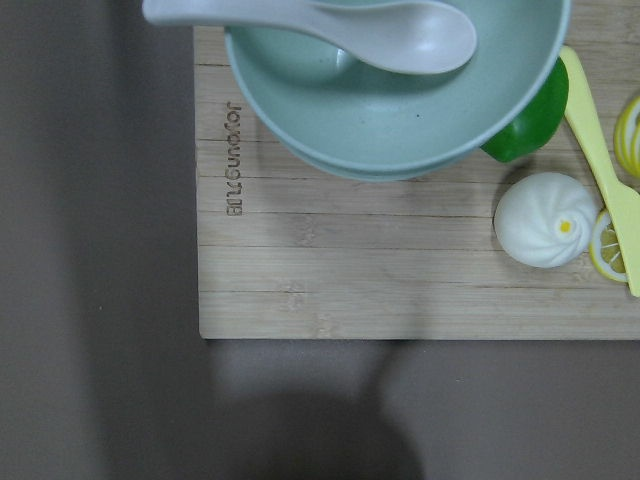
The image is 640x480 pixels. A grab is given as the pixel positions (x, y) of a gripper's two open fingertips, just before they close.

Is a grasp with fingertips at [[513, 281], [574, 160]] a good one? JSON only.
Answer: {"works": true}

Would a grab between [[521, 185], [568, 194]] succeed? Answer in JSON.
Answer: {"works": false, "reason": "too_narrow"}

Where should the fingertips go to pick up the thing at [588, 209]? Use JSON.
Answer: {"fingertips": [[518, 278], [554, 155]]}

